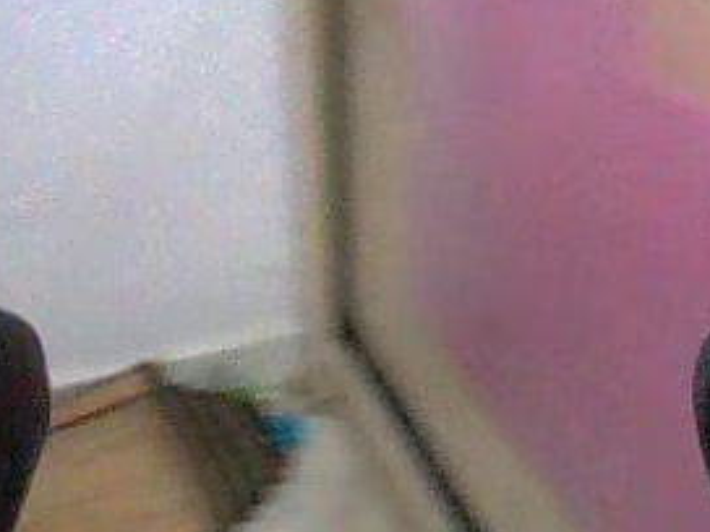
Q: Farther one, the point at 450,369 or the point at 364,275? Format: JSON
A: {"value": "point at 364,275"}
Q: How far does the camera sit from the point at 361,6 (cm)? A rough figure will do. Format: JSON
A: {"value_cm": 89}
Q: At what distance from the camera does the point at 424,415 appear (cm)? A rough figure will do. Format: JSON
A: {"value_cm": 98}
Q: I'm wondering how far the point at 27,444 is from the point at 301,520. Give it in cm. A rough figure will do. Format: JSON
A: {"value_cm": 105}
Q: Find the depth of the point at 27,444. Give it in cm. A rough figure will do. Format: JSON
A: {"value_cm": 10}
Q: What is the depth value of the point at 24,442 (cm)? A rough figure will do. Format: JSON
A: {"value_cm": 10}
